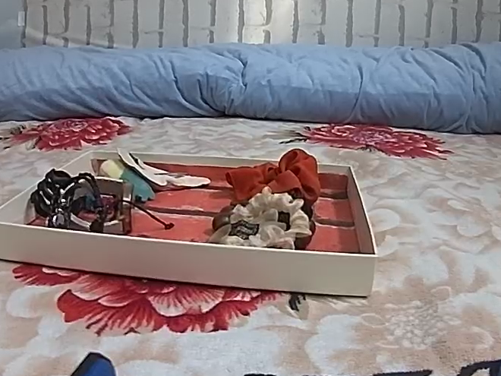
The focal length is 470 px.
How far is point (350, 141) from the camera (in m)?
0.802
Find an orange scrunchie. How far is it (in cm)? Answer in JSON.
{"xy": [297, 172], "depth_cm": 48.3}
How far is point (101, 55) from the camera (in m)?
0.971
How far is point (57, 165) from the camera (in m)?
0.596
